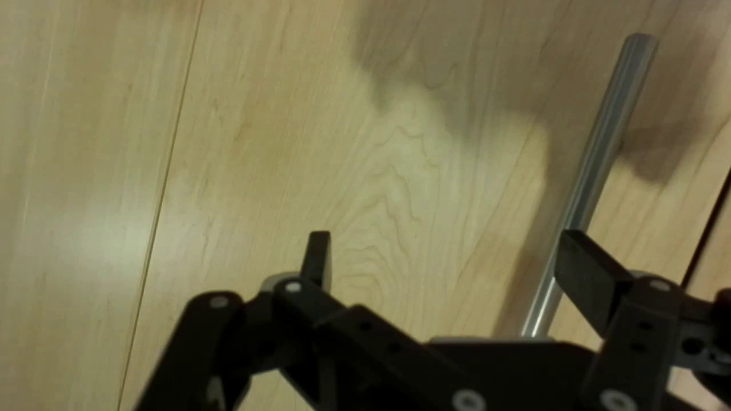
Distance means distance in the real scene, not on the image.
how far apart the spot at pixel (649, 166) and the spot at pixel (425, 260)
11.6 cm
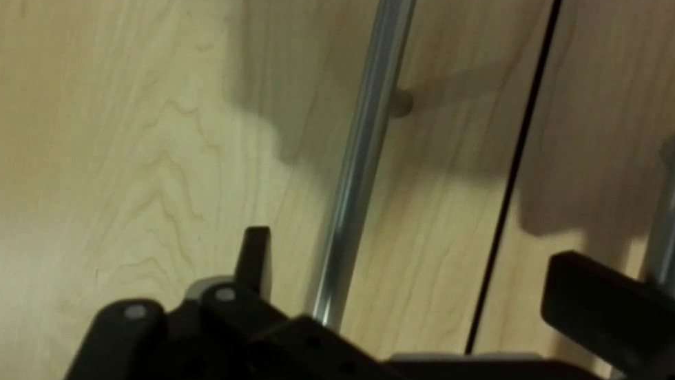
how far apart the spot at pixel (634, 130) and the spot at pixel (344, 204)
9.3 cm
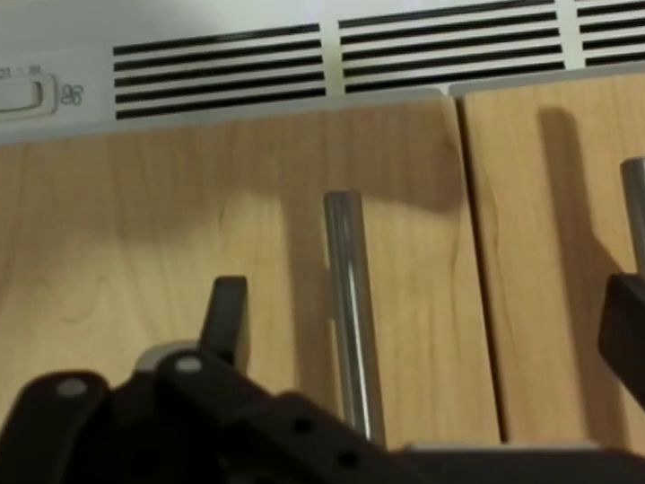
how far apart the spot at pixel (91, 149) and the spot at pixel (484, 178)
14.1 cm
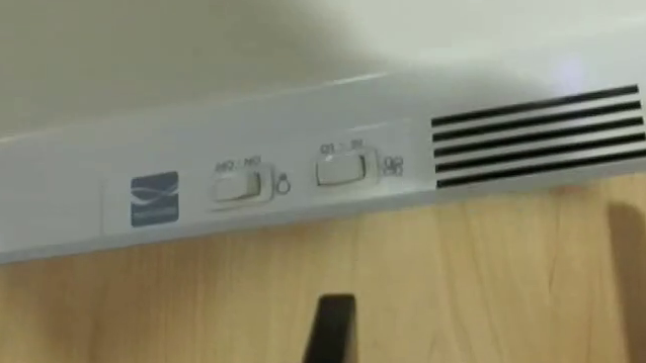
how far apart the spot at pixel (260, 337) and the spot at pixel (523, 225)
10.9 cm
